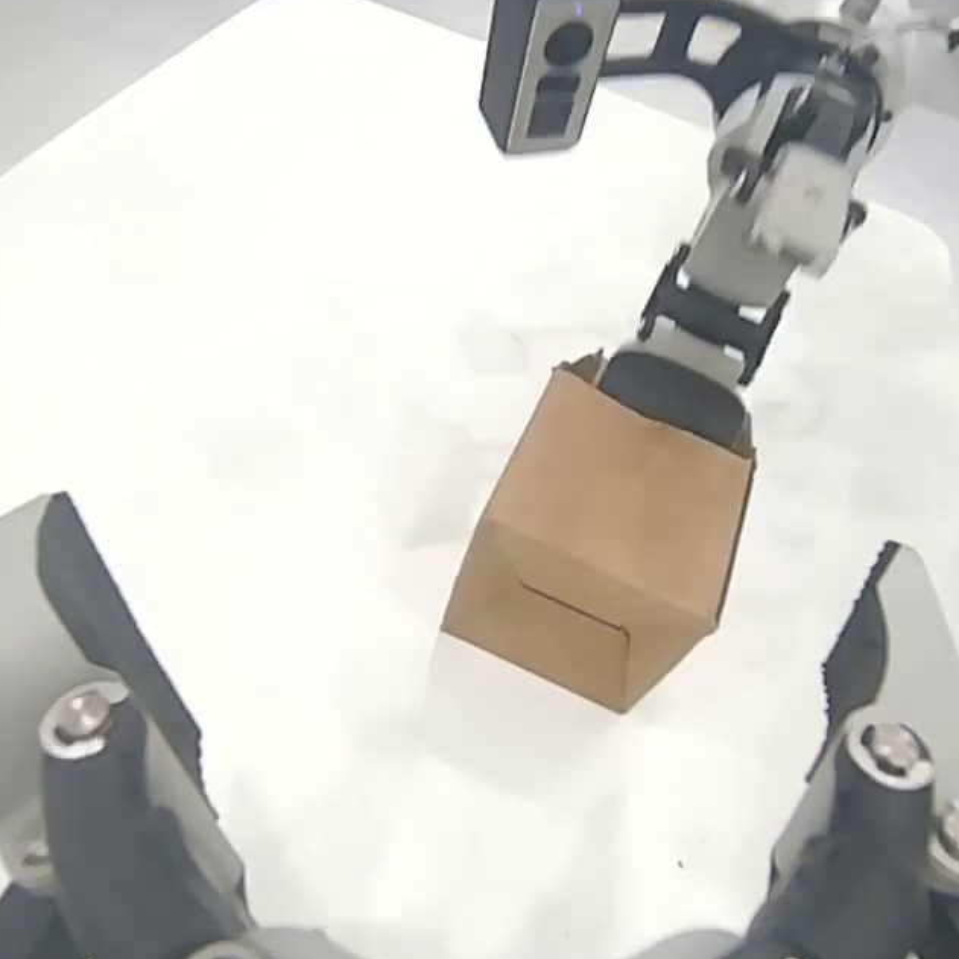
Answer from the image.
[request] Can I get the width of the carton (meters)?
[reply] 0.081 m.
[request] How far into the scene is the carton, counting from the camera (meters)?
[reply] 0.231 m.
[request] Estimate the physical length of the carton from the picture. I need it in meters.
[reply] 0.136 m.
